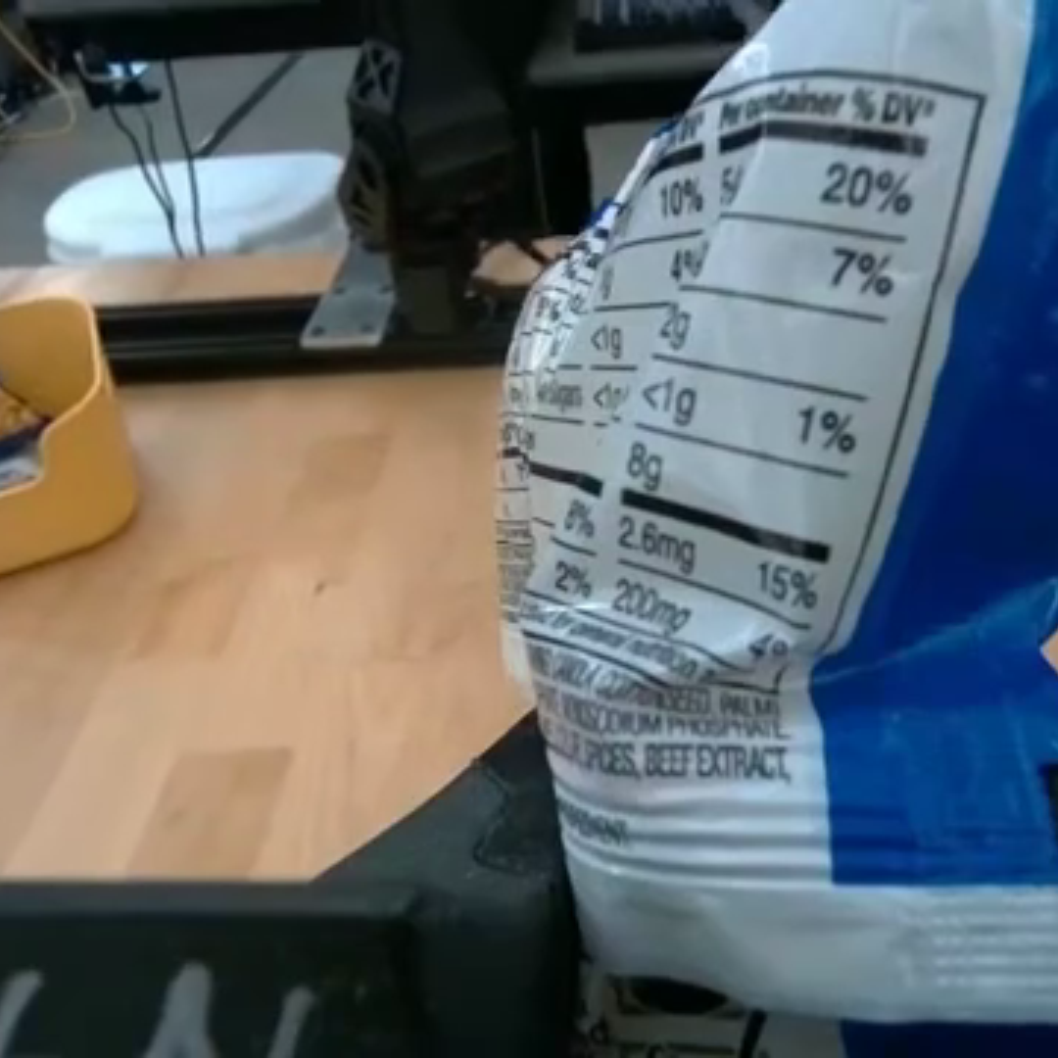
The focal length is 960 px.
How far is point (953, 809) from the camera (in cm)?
6.5
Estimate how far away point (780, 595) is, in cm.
6.5
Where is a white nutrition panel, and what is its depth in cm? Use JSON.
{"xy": [797, 530], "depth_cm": 6.5}
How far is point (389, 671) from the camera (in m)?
0.41
